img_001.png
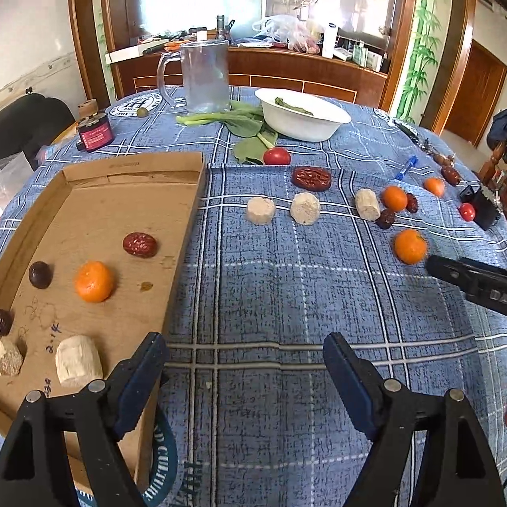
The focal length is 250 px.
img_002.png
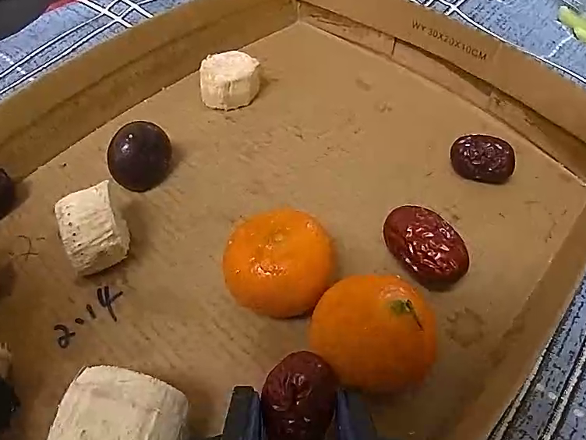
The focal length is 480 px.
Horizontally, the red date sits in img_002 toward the right.
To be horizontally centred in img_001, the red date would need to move right.
